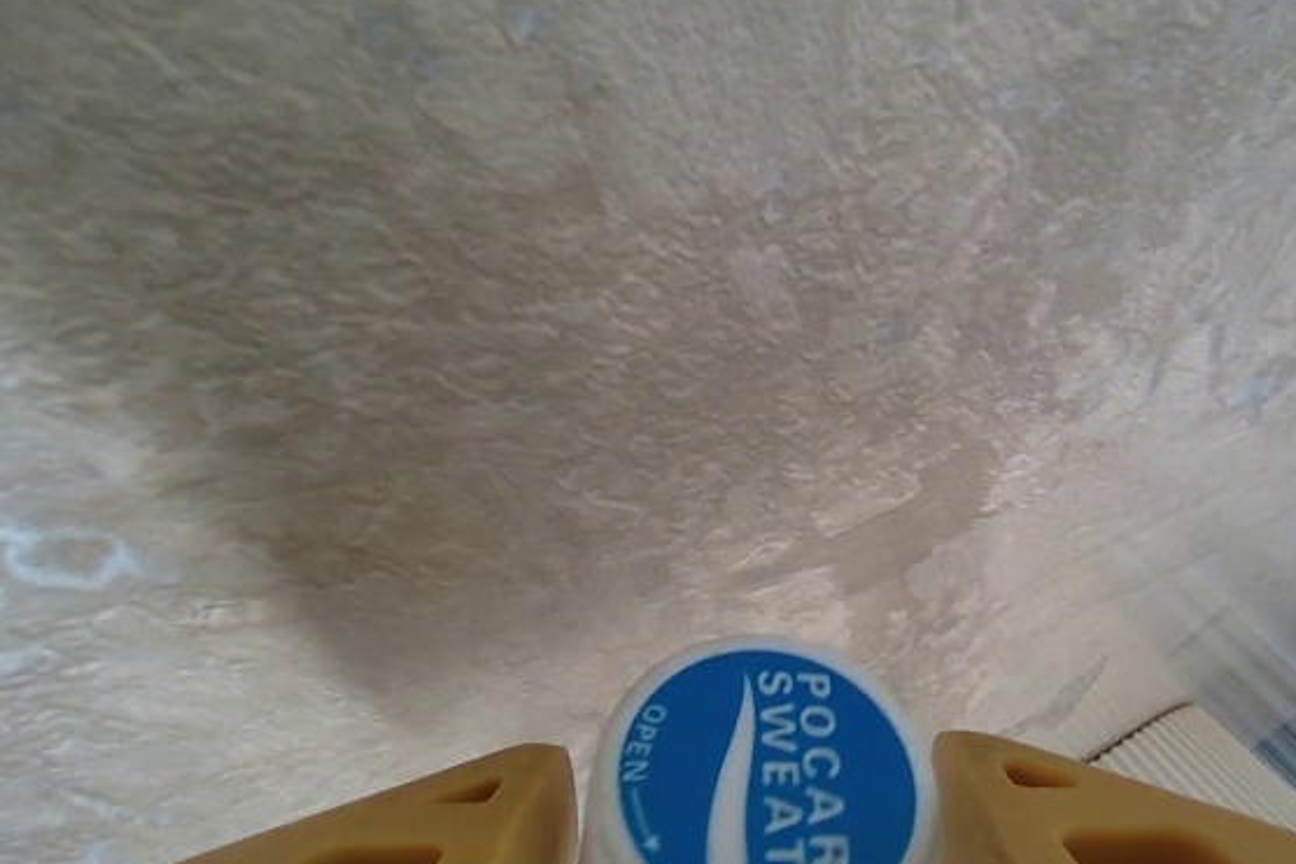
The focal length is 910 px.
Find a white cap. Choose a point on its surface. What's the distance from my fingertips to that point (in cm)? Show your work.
Where the fingertips would meet: pixel (744, 777), depth: about 9.4 cm
White cap: pixel (763, 799), depth: about 7.6 cm
Ahead = object depth - fingertip depth = 7.6 - 9.4 = -1.8 cm
Right of the fingertips: about 0.1 cm
Down from the fingertips: about -0.5 cm
Straight-line distance = sqrt(ahead^2 + right^2 + down^2) = sqrt((-1.8)^2 + 0.1^2 + (-0.5)^2) = 1.9 cm
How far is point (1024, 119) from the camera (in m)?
0.086
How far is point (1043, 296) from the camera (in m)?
0.108
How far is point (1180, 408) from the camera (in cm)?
15.1
